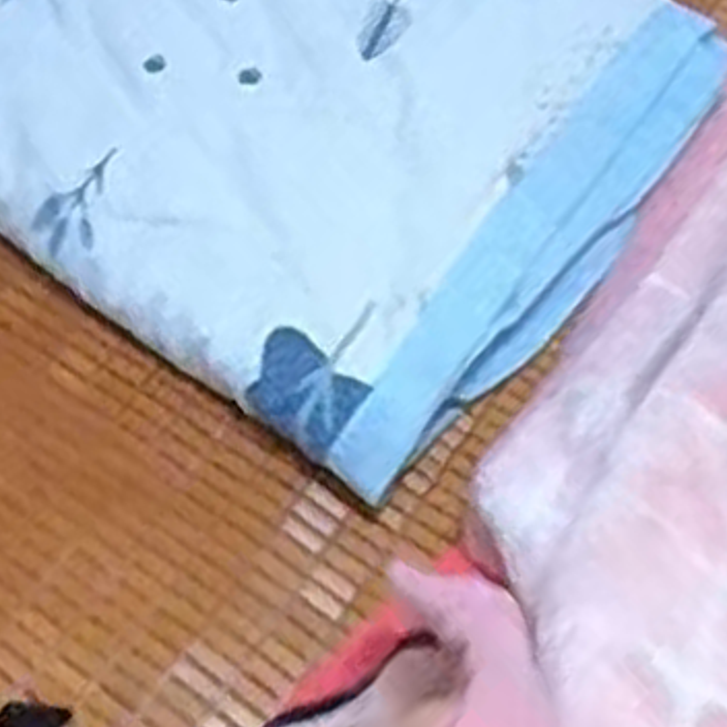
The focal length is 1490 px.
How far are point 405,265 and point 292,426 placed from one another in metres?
0.14

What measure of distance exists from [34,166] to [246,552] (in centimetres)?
30.1

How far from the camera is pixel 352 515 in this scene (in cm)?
94.6

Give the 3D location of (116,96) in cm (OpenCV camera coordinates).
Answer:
(-17.4, -18.9, 103.2)

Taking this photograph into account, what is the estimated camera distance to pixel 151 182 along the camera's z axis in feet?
3.30

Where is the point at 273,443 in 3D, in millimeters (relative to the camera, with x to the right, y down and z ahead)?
(-58, 51, 970)

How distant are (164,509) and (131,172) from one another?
0.762 feet

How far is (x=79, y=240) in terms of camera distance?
98.9 cm

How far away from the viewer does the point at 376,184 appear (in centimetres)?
101.2

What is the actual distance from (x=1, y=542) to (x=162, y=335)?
6.53 inches

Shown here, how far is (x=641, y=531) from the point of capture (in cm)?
78.2

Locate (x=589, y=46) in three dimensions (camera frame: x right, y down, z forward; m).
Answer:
(0.165, -0.232, 1.088)

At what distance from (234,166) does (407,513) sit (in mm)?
265

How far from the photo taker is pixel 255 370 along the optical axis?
953 mm

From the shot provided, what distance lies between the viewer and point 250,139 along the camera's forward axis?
1.03 metres

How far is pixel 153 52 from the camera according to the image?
106.1 centimetres

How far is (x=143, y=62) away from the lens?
1052 mm

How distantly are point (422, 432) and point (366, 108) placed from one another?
0.813 ft
